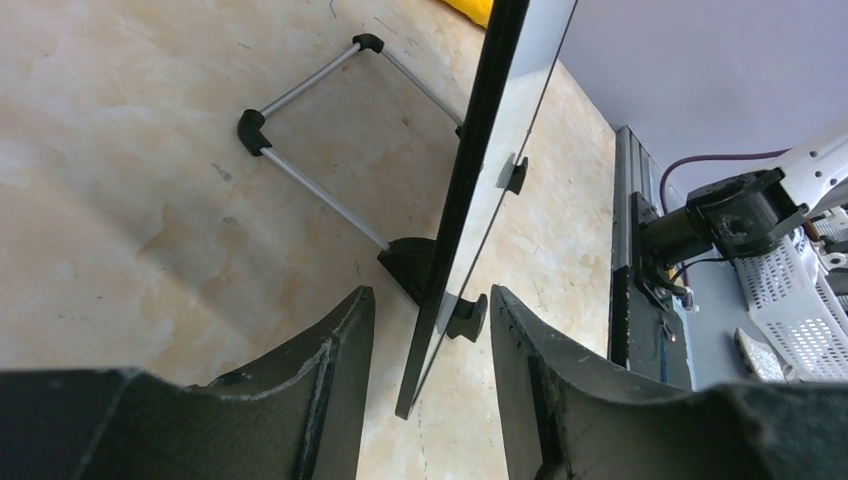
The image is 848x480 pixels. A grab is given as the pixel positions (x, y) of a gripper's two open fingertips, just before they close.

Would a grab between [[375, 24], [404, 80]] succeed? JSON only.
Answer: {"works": false, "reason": "slips"}

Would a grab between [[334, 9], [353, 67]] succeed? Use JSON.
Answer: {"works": false, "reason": "slips"}

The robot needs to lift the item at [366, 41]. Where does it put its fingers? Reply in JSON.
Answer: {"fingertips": [[361, 21], [379, 77]]}

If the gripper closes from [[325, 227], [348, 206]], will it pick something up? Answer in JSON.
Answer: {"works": true}

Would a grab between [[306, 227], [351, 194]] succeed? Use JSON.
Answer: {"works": true}

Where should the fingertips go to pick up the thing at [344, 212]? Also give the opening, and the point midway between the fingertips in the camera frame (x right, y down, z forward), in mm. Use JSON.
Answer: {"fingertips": [[274, 185], [301, 162]], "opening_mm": 25, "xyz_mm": [-75, -35, 227]}

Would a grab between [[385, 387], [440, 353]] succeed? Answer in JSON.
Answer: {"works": false, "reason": "misses"}

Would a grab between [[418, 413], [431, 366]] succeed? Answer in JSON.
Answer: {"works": false, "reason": "misses"}

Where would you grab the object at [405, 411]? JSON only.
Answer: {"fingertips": [[364, 441], [383, 386]]}

